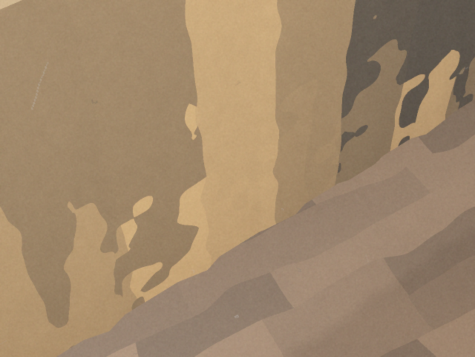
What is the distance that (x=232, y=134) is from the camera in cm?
32.4

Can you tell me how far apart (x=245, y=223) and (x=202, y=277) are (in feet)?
0.263

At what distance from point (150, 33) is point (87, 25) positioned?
25 millimetres

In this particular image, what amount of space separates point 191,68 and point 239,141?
0.056 meters

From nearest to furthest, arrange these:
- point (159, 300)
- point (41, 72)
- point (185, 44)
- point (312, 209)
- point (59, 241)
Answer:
point (41, 72) → point (185, 44) → point (59, 241) → point (159, 300) → point (312, 209)

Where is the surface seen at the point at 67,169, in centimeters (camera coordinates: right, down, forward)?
(-5.8, -0.3, 27.5)

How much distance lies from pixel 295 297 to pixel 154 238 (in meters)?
0.126

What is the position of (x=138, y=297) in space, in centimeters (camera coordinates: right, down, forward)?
(-4.4, 5.3, 35.9)

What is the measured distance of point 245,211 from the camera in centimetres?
36.8

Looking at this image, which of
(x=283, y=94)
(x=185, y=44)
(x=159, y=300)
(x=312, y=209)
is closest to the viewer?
(x=185, y=44)

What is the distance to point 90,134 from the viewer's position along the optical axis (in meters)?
0.273

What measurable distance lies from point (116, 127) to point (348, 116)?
0.430ft

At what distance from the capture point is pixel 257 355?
416 mm

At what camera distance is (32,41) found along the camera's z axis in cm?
23.3

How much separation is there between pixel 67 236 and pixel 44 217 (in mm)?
17

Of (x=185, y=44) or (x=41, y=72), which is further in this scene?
(x=185, y=44)

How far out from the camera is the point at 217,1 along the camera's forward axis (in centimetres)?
26.9

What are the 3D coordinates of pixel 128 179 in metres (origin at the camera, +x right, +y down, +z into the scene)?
(-0.041, 0.000, 0.301)

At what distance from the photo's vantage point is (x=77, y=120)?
263 mm

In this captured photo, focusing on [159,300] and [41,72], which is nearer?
[41,72]

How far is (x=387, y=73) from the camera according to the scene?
0.365 metres

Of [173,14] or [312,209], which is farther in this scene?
[312,209]

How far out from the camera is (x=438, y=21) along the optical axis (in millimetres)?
365
